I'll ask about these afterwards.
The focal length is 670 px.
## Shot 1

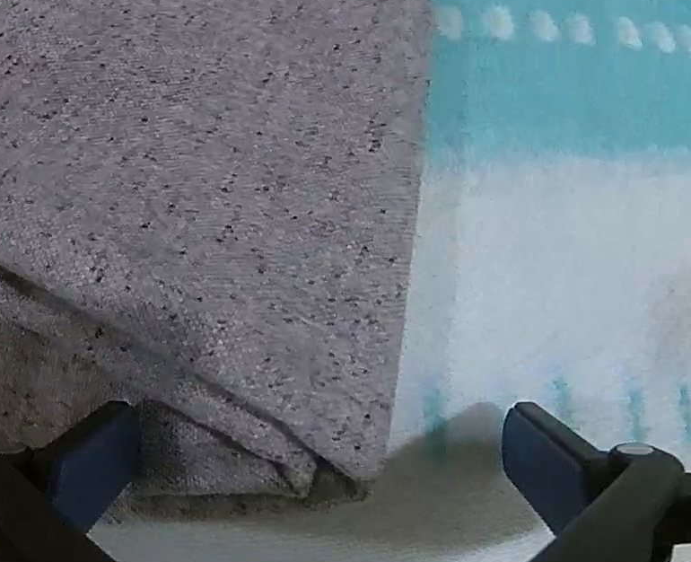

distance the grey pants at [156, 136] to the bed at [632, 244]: 13.4 centimeters.
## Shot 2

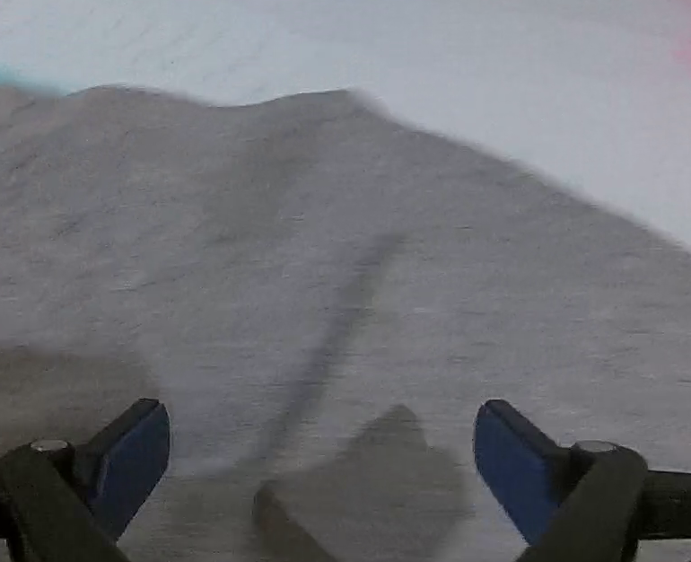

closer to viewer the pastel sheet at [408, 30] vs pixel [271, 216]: Pixel [271, 216].
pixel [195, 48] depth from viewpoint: 31.8 centimeters.
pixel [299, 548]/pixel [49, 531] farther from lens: Pixel [299, 548].
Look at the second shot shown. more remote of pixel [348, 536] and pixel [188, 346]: Pixel [188, 346].
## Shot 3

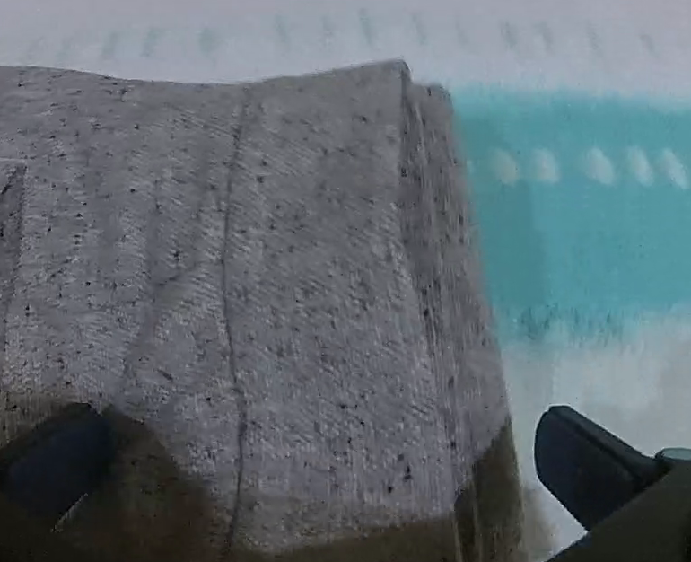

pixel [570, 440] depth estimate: 11.3 centimeters.
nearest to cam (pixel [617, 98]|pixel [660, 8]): Pixel [617, 98].
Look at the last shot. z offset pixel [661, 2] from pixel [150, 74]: 4.7 centimeters.
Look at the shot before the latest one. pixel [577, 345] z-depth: 21.6 centimeters.
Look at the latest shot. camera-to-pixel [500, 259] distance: 18.6 centimeters.
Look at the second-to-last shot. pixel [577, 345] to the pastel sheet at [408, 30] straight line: 21.8 centimeters.
